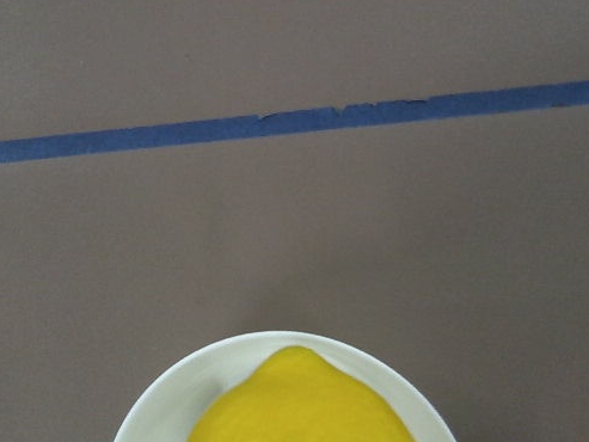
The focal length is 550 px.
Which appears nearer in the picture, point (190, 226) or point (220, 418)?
point (220, 418)

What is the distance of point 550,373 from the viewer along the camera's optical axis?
0.22 metres

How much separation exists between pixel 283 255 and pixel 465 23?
120mm

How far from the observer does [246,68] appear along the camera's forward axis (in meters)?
0.24

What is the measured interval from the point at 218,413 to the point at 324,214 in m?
0.09

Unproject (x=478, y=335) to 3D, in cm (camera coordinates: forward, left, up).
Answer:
(22.0, -7.1, -4.4)

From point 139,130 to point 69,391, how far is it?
4.48 inches

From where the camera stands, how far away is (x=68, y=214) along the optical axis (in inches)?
9.16

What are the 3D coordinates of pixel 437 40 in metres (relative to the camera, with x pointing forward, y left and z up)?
(0.233, -0.058, 0.074)

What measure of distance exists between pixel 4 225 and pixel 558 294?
23.0 centimetres

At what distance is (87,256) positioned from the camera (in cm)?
23.1

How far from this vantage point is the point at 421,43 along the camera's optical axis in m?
0.23

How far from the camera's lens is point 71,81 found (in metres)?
0.24

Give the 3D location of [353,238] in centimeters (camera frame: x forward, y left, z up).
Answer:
(22.6, -2.4, -0.7)

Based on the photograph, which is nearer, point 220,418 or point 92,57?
point 220,418

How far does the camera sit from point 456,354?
21.9cm

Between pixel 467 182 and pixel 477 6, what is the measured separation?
0.239 feet

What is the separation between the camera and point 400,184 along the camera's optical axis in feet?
0.75

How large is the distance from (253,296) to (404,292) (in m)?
0.06

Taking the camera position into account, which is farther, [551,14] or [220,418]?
[551,14]

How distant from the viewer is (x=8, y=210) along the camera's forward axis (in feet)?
0.77
